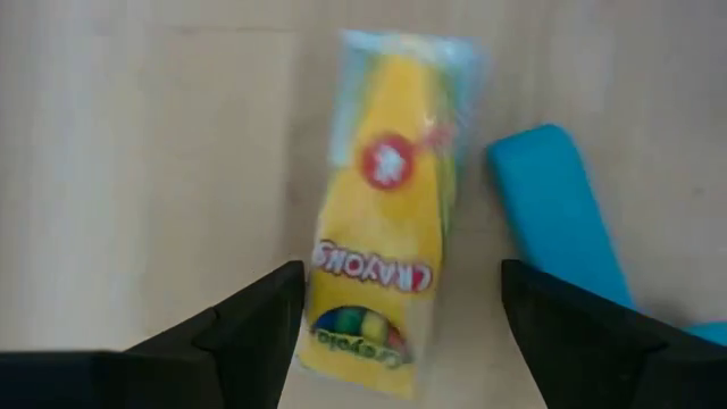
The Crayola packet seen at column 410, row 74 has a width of 32 mm.
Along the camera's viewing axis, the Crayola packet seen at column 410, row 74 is 90 mm out.
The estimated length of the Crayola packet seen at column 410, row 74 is 90 mm.
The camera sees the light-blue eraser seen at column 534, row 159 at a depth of 90 mm.
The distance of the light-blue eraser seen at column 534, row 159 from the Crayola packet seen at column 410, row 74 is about 37 mm.
